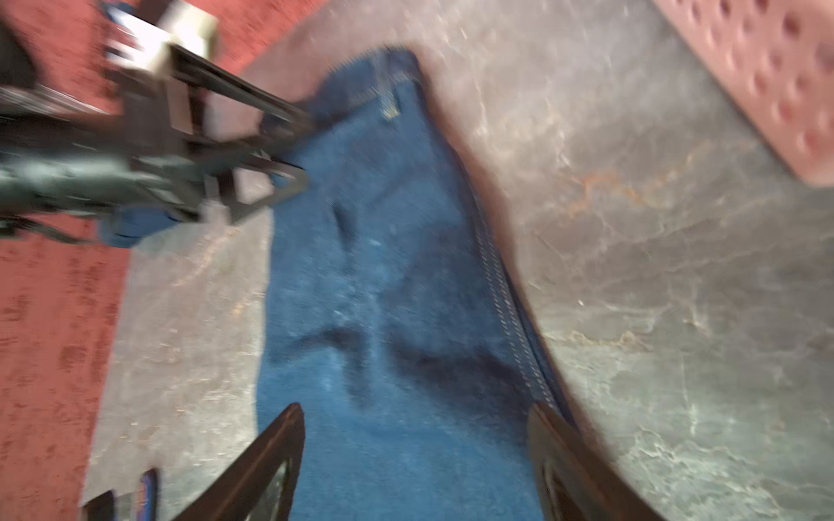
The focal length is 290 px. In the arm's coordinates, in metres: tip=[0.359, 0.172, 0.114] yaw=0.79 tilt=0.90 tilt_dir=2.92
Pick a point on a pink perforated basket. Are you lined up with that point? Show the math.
Pink perforated basket: at (751, 40)
Spot straight below the gripper: (494, 383)
Offset right in the picture ~ 0.122 m
Offset up in the picture ~ 0.130 m
Picture right, in the arm's axes = (cos(yaw), sin(yaw)) = (cos(0.79), sin(0.79)) = (0.704, 0.710)
Picture up, in the arm's axes = (-sin(yaw), cos(yaw)) = (-0.710, 0.704)
Move = offset right * picture right + offset up * picture up = 0.122 * (0.704, 0.710) + 0.130 * (-0.710, 0.704) = (-0.006, 0.178) m
Target = tip + move = (0.359, 0.172) + (-0.006, 0.178) = (0.353, 0.350) m
Distance to move = sqrt((-0.006)**2 + 0.178**2) = 0.178 m
Lined up (within 0.02 m)? 0.178 >= 0.02, so no
